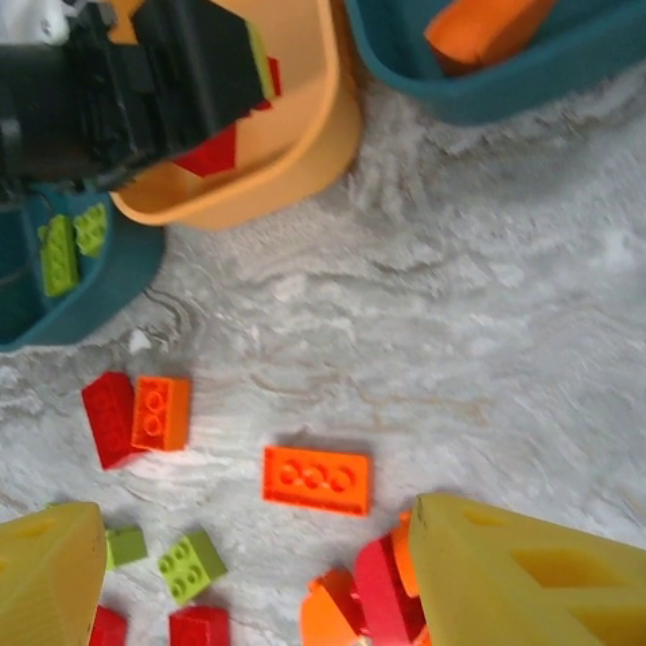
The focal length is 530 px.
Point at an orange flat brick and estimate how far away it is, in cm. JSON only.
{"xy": [318, 479], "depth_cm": 29.4}
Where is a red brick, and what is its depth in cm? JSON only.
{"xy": [106, 417], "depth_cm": 37.6}
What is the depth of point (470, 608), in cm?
6.9
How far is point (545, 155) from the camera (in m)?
0.26
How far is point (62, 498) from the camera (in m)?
0.42
